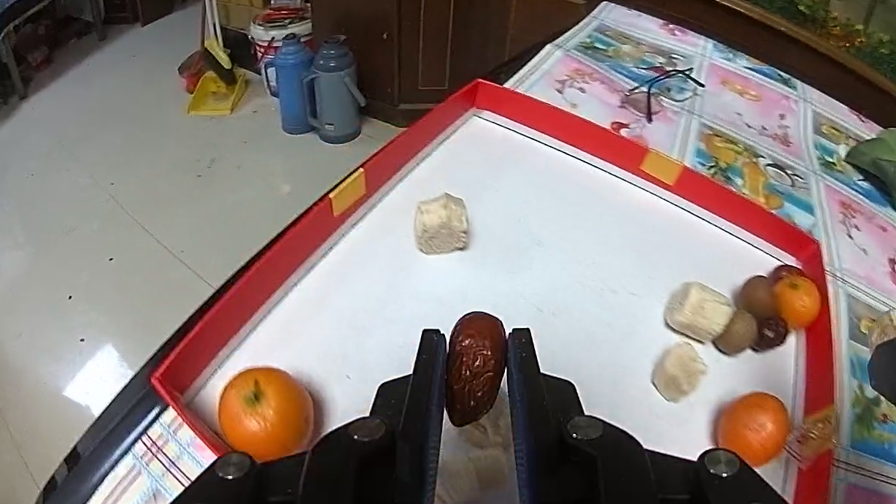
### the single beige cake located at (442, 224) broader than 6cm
no

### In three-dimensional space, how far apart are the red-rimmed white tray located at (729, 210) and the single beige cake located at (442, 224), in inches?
around 7in

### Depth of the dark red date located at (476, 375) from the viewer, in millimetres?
around 115mm

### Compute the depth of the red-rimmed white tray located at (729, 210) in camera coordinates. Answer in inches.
around 10in

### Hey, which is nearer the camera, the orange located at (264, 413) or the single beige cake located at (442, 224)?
the orange

